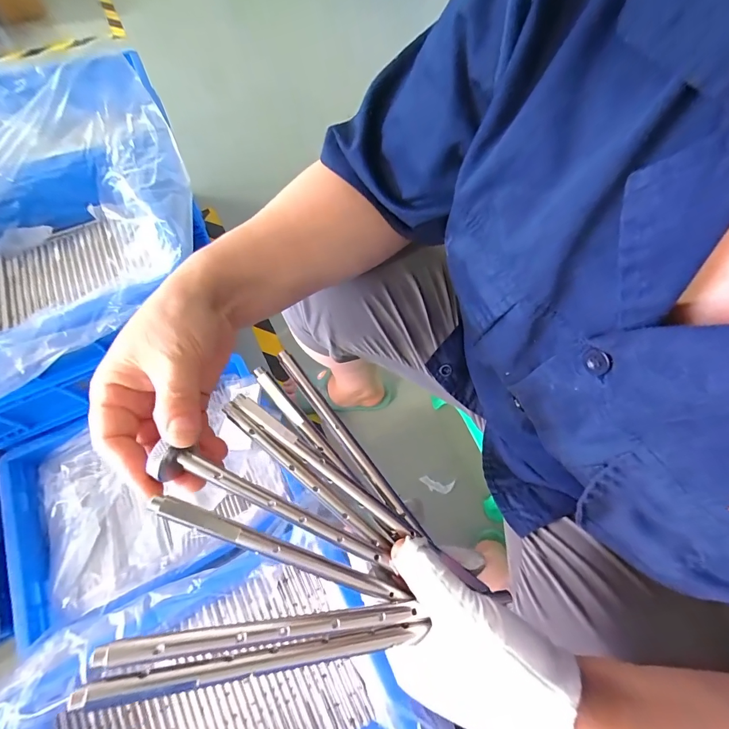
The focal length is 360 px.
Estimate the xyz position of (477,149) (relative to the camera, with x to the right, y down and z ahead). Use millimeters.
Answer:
(61, -117, 194)

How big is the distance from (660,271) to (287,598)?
53.7 cm

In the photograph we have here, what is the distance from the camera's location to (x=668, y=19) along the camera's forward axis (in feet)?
0.41

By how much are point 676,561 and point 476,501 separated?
483mm

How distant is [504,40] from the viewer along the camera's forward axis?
159 mm

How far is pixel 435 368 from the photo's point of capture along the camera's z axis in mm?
412

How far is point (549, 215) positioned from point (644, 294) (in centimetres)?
5.6

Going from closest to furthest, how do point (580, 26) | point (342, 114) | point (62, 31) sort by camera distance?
point (580, 26) < point (62, 31) < point (342, 114)

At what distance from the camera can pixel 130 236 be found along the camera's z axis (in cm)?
53.9

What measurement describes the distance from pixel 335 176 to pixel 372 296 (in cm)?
11.9

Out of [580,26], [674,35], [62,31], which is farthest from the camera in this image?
[62,31]

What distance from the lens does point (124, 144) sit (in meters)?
0.57

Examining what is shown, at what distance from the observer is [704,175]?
13.0 cm

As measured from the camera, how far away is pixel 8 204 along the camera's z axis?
559mm

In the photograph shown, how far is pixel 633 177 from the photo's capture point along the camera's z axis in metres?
0.15

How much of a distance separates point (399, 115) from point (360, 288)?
0.495 feet

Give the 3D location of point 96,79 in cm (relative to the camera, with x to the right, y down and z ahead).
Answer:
(-52.6, -56.0, 70.3)

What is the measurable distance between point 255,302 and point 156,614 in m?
0.38

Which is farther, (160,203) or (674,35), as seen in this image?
(160,203)

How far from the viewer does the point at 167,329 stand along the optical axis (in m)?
0.20

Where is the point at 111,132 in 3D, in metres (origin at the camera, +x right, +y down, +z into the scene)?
(-0.384, -0.353, 0.544)

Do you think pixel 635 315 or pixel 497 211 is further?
pixel 497 211

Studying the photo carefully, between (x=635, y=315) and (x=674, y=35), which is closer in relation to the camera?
(x=674, y=35)
